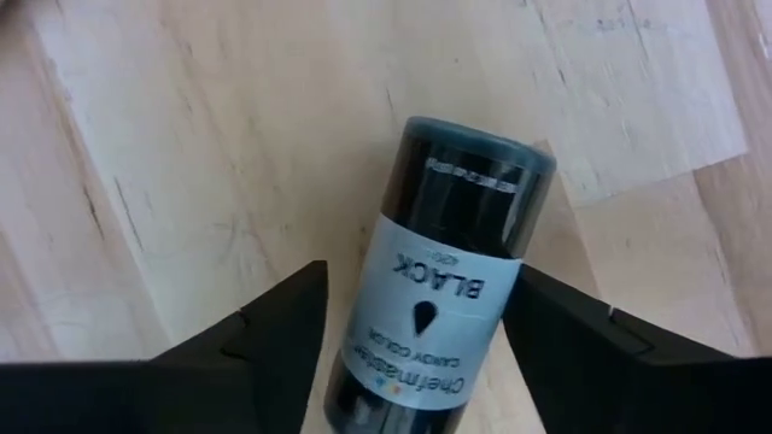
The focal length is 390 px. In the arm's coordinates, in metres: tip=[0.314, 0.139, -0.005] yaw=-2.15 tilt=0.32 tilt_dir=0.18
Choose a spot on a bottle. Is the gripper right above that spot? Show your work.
Bottle: pixel (437, 283)
Where the gripper would land: (422, 280)
Offset right in the image ≈ 0.007 m
Offset up in the image ≈ 0.008 m
Image right, in the arm's axes = (cos(yaw), sin(yaw)) = (cos(-2.15), sin(-2.15)) = (-0.547, -0.837)
Image up, in the arm's axes = (-sin(yaw), cos(yaw)) = (0.837, -0.547)
Move = offset right · image right + offset up · image up = 0.007 · (-0.547, -0.837) + 0.008 · (0.837, -0.547) = (0.003, -0.010) m
Goal = tip + move = (0.314, 0.139) + (0.003, -0.010) = (0.317, 0.129) m
Distance to move = √(0.003² + (-0.010)²) = 0.010 m
Lined up (within 0.02 m)? 0.010 < 0.02, so yes
